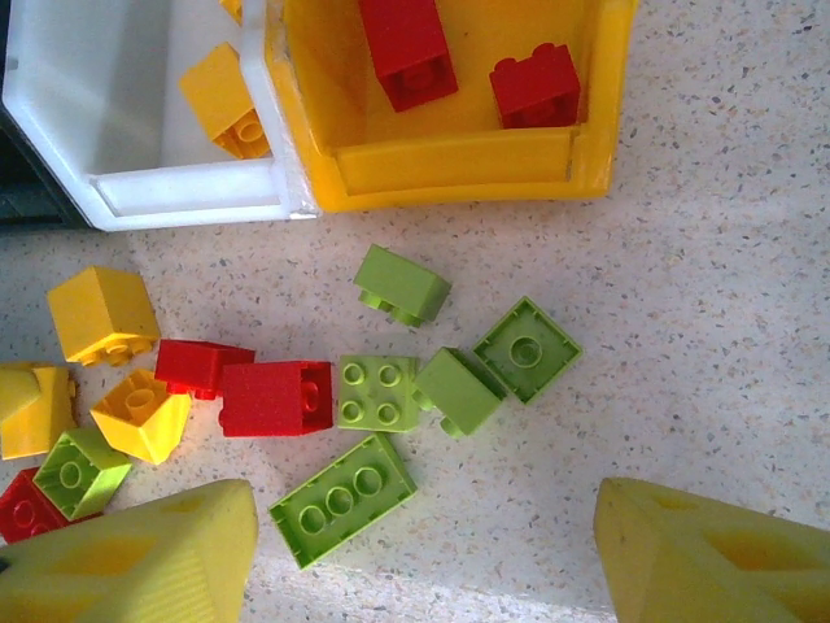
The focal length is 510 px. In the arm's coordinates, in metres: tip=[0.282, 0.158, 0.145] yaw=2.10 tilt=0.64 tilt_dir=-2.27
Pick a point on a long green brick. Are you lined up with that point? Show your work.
Long green brick: pixel (344, 499)
Where the gripper would land, going straight down: (498, 437)
Gap right in the image ≈ -0.068 m
Gap up in the image ≈ -0.027 m
Image right, in the arm's axes = (cos(yaw), sin(yaw)) = (cos(2.10), sin(2.10)) = (-0.505, 0.863)
Image up, in the arm's axes = (-sin(yaw), cos(yaw)) = (-0.863, -0.505)
Move = gap right × image right + gap up × image up = -0.068 × (-0.505, 0.863) + (-0.027) × (-0.863, -0.505) = (0.058, -0.045) m
Goal = tip + move = (0.282, 0.158) + (0.058, -0.045) = (0.340, 0.113) m
Length of the move = √(0.058² + (-0.045)²) = 0.073 m
Lined up (within 0.02 m)? 0.073 ≥ 0.02, so no
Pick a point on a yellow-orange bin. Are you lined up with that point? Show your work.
Yellow-orange bin: pixel (454, 161)
Where the gripper would land, going straight down: (498, 437)
Gap right in the image ≈ -0.009 m
Gap up in the image ≈ 0.107 m
Image right, in the arm's axes = (cos(yaw), sin(yaw)) = (cos(2.10), sin(2.10)) = (-0.505, 0.863)
Image up, in the arm's axes = (-sin(yaw), cos(yaw)) = (-0.863, -0.505)
Move = gap right × image right + gap up × image up = -0.009 × (-0.505, 0.863) + 0.107 × (-0.863, -0.505) = (-0.088, -0.062) m
Goal = tip + move = (0.282, 0.158) + (-0.088, -0.062) = (0.194, 0.096) m
Length of the move = √((-0.088)² + (-0.062)²) = 0.108 m
Lined up (within 0.02 m)? 0.108 ≥ 0.02, so no
